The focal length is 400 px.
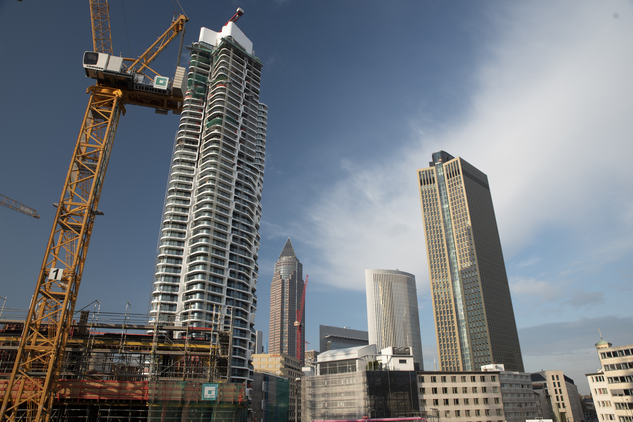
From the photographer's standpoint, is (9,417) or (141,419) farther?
(141,419)

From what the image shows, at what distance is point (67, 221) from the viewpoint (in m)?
50.6

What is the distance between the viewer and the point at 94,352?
2228 inches

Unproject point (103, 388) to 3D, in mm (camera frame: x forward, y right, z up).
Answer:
(47094, -25270, -21101)

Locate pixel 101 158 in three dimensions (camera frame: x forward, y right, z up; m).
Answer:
(54.47, -29.39, 7.21)

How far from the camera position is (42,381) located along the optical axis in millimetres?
45406

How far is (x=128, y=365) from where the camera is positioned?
6109 cm

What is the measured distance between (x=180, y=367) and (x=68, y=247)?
27.3 metres

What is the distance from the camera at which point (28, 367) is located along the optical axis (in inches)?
1757

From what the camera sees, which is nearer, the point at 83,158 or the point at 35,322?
the point at 35,322

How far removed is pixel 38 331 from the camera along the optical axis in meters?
48.3

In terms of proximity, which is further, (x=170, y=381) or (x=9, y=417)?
(x=170, y=381)

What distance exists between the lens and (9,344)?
54.4 meters

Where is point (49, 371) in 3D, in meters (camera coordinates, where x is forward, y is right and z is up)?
(43.66, -29.35, -17.59)

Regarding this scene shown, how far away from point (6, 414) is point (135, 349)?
52.2 ft

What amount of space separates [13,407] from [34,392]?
217 centimetres

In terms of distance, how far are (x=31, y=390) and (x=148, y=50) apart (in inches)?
1960

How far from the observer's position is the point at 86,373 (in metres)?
49.5

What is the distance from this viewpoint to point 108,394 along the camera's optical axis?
47156 millimetres

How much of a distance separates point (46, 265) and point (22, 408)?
16789mm

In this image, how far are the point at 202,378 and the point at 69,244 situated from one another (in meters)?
28.0
